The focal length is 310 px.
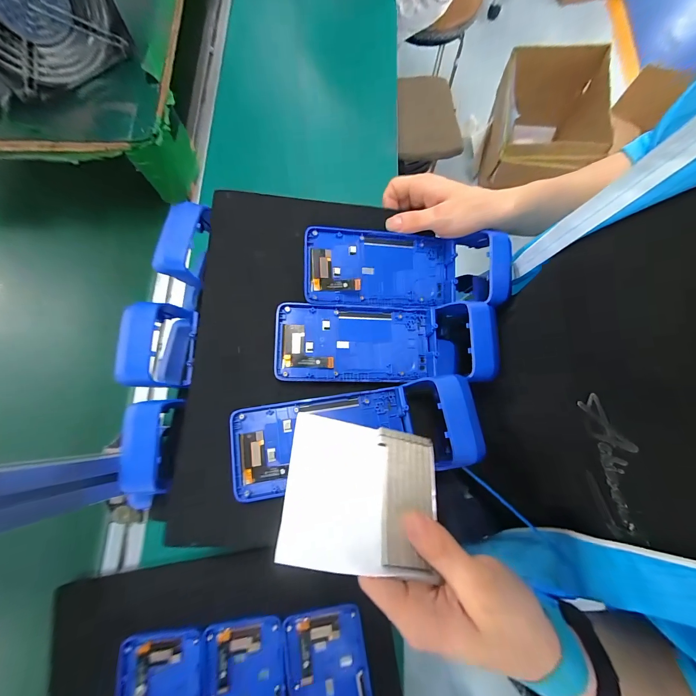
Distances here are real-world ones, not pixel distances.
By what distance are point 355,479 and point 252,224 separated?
0.914ft

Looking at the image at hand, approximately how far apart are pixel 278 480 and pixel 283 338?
0.441 ft

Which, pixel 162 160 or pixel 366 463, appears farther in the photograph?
pixel 162 160

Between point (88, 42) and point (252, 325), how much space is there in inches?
14.67

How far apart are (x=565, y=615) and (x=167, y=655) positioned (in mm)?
376

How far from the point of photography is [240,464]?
0.944 feet

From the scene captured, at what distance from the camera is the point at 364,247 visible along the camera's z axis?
343mm

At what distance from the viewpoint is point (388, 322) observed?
13.43 inches

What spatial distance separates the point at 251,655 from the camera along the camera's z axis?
324mm

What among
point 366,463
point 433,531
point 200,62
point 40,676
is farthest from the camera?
point 40,676

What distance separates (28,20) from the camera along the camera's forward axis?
12.71 inches

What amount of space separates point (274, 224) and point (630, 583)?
1.354ft

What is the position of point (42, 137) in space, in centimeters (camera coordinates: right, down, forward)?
(-35.7, -24.6, 36.7)

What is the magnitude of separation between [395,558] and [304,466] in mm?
84

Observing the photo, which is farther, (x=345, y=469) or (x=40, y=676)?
(x=40, y=676)

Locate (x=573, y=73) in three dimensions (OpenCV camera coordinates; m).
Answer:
(0.826, -1.002, 1.149)

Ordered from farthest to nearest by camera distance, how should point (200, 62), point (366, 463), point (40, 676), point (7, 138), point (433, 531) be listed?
point (40, 676) > point (200, 62) > point (7, 138) > point (366, 463) > point (433, 531)

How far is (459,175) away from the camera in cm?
142.3

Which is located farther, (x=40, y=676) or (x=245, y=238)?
(x=40, y=676)

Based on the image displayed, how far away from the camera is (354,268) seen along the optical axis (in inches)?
13.48

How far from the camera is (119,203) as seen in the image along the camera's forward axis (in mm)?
689

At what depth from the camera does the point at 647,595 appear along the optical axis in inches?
7.47

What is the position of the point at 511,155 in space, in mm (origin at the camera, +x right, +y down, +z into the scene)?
(520, -612, 1000)
